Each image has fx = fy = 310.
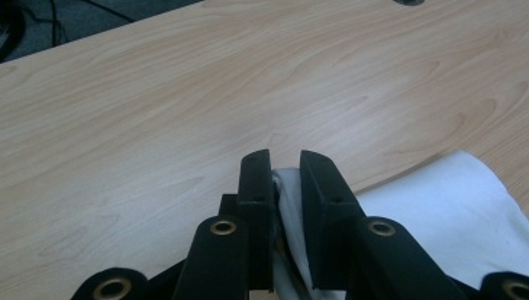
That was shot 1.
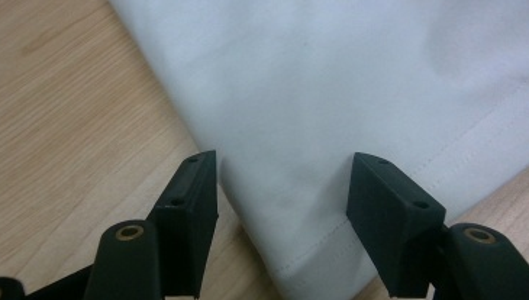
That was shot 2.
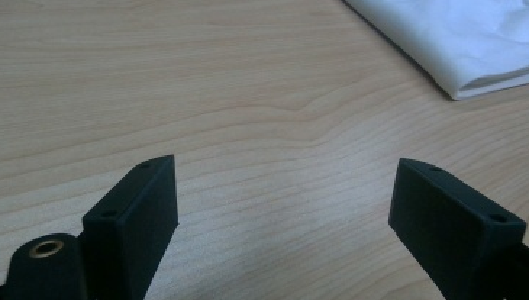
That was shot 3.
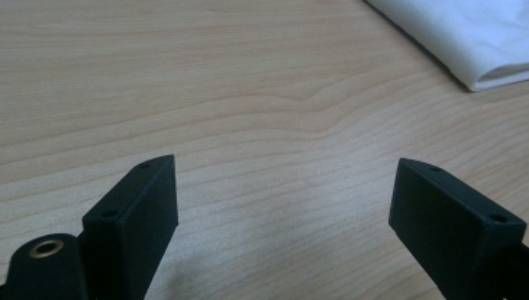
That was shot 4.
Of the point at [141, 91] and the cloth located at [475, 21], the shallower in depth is the point at [141, 91].
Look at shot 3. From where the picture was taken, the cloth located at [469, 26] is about 24.8 cm away.
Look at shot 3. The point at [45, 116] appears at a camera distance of 16.2 cm.
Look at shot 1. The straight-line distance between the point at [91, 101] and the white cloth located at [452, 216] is 32.7 cm.
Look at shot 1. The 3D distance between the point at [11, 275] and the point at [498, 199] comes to 38.0 cm.
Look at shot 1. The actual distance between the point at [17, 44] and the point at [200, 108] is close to 131.6 cm.
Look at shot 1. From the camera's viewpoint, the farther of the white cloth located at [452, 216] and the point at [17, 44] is the point at [17, 44].
